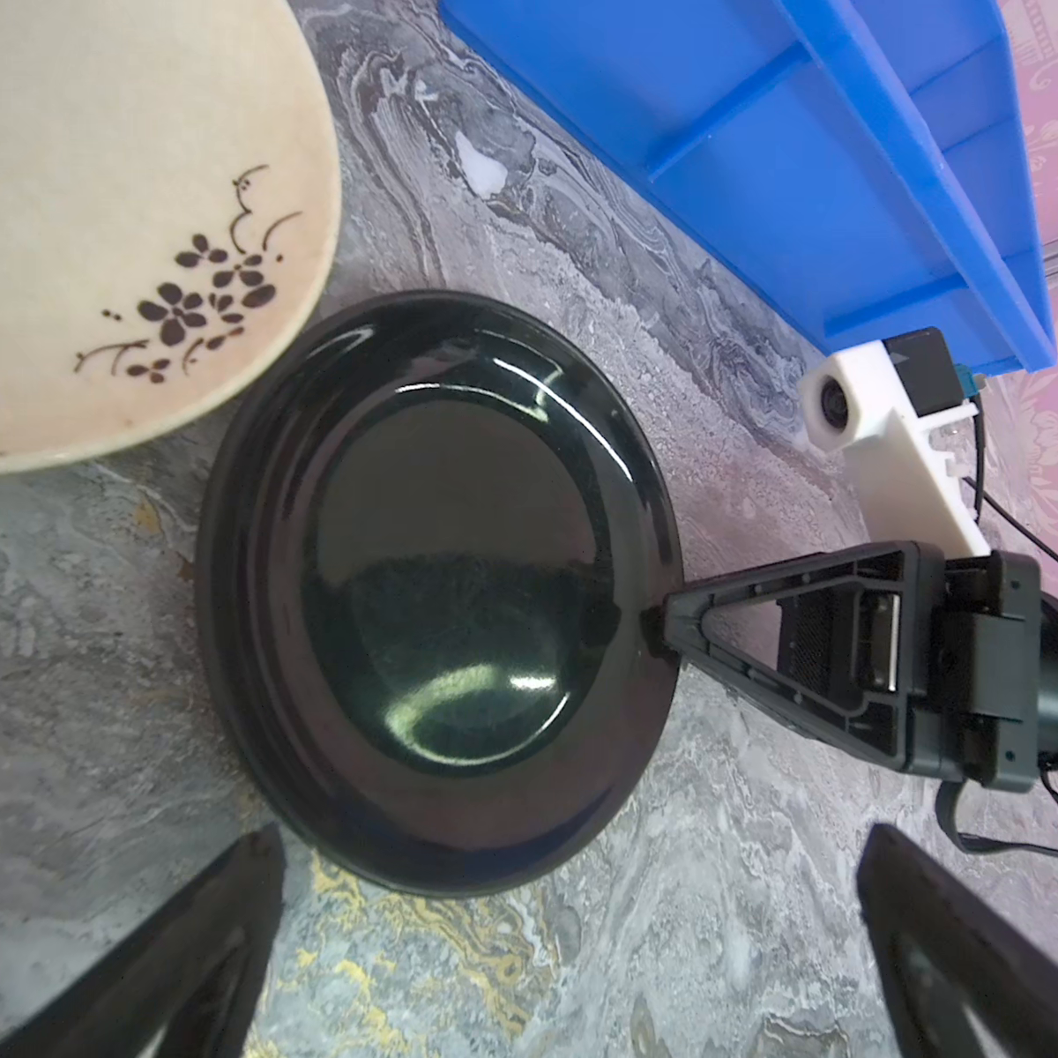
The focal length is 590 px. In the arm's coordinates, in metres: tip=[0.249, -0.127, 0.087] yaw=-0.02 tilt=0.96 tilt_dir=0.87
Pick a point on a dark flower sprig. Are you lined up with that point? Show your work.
Dark flower sprig: pixel (175, 316)
Spot straight below the gripper: (396, 794)
Gap right in the image ≈ -0.056 m
Gap up in the image ≈ 0.098 m
Image right, in the arm's axes = (cos(yaw), sin(yaw)) = (cos(-0.02), sin(-0.02)) = (1.000, -0.020)
Image up, in the arm's axes = (-sin(yaw), cos(yaw)) = (0.020, 1.000)
Move = gap right × image right + gap up × image up = -0.056 × (1.000, -0.020) + 0.098 × (0.020, 1.000) = (-0.054, 0.099) m
Target = tip + move = (0.249, -0.127) + (-0.054, 0.099) = (0.195, -0.028) m
Distance to move = √((-0.054)² + 0.099²) = 0.113 m
Lined up (within 0.02 m)? 0.113 ≥ 0.02, so no
